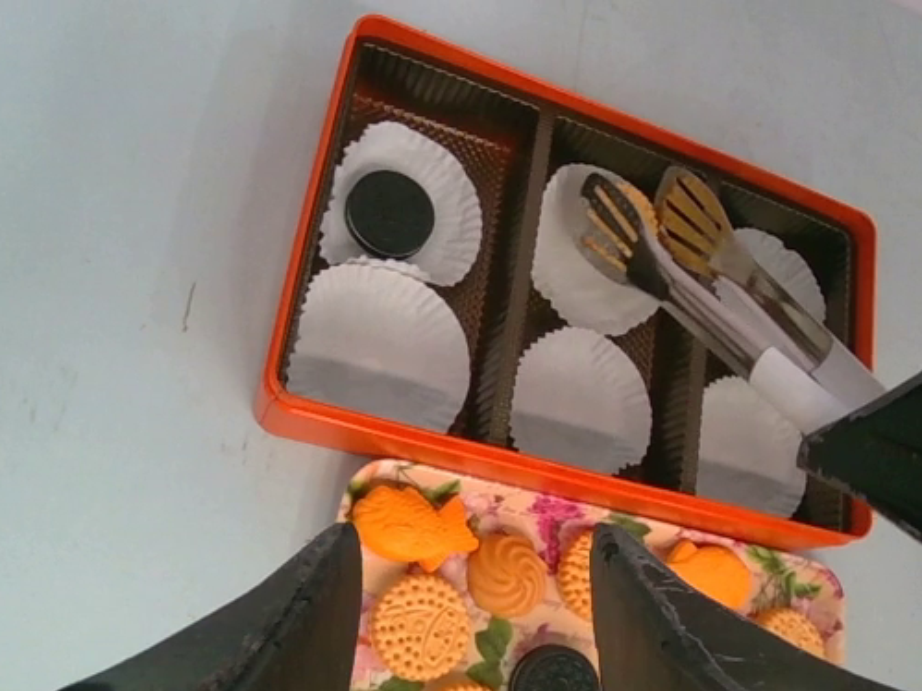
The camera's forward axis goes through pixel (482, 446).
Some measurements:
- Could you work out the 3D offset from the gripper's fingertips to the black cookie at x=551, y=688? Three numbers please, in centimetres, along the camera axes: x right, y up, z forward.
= (3.5, -9.9, 23.5)
